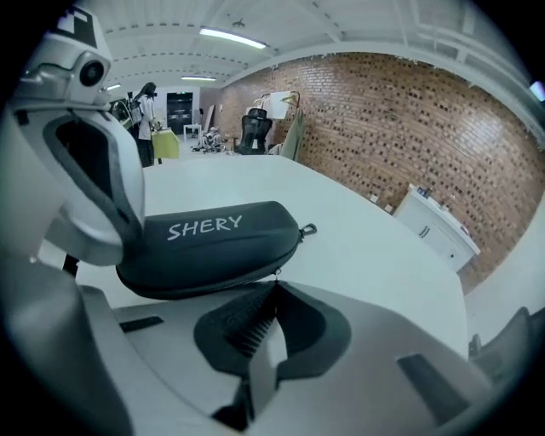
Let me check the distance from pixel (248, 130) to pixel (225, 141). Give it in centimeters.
244.8 centimeters

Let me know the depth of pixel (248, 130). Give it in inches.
71.9 inches

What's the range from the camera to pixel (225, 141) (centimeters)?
368.1 centimeters

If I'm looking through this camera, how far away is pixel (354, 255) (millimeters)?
170 millimeters

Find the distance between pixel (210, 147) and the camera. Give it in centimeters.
337.8 centimeters

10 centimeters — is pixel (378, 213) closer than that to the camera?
no

